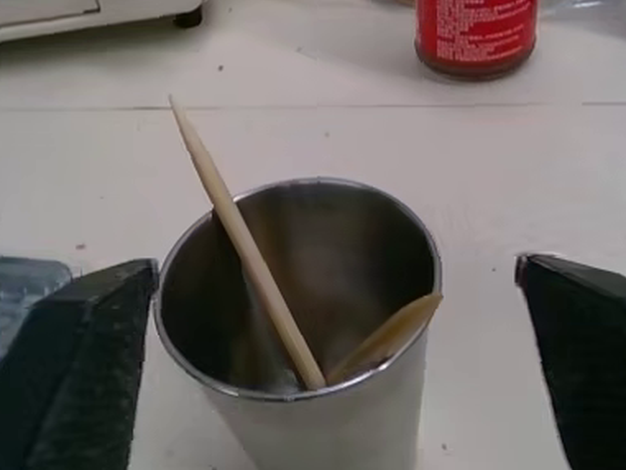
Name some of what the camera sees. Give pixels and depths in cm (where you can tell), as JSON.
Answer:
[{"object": "wooden skewer", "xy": [243, 247], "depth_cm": 15.9}, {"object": "grey cup", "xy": [303, 378]}]

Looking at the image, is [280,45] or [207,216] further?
[280,45]

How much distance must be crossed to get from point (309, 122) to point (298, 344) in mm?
205

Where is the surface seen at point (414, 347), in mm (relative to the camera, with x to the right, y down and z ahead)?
(22, 25, 144)

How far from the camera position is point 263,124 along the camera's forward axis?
1.150 ft

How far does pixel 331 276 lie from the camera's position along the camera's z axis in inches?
7.49

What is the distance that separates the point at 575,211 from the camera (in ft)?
0.89

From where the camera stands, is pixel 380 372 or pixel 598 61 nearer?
pixel 380 372

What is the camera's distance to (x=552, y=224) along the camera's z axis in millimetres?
268

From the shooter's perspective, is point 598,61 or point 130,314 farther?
point 598,61

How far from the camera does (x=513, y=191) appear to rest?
11.33 inches

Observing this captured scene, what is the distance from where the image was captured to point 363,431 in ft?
0.50

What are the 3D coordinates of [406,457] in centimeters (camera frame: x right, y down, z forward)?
(2.6, 6.2, 18.4)

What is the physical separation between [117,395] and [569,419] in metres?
0.06

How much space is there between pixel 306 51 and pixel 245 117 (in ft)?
0.23

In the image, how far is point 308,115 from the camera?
1.151 feet

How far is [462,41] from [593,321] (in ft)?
0.87

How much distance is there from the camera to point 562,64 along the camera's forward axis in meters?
0.35
